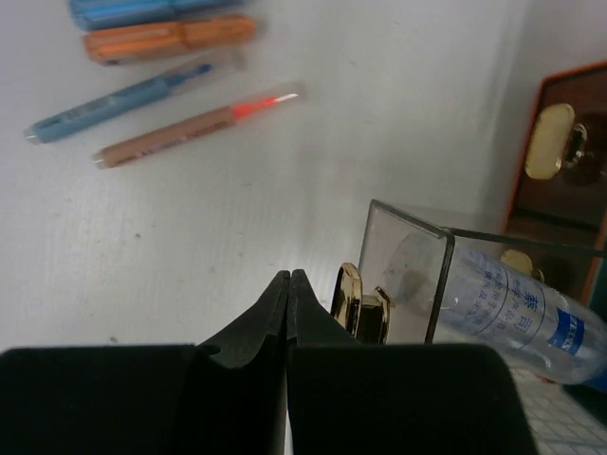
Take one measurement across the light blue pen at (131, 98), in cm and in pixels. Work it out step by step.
True span ≈ 12.6 cm
Endpoints: (29, 140), (238, 55)
Span in pixels = √((238 − 29)² + (140 − 55)²) = 226 px
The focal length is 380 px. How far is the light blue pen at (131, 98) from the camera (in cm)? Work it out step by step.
Distance = focal length × true span ÷ span in pixels = 380 × 12.6 ÷ 226 = 21.2 cm
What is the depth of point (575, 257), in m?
0.167
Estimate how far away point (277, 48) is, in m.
0.210
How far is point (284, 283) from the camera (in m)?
0.126
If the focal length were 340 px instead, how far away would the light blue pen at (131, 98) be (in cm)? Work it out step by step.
Distance = focal length × true span ÷ span in pixels = 340 × 12.6 ÷ 226 = 19.0 cm
